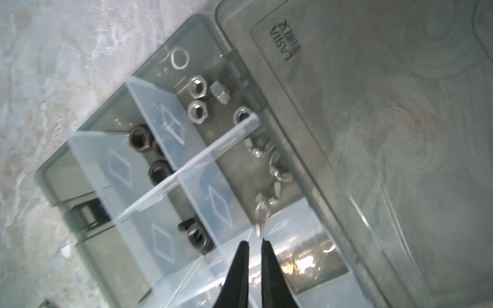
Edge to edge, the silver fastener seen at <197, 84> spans 1.9cm.
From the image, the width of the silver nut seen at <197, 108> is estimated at 1.9cm.
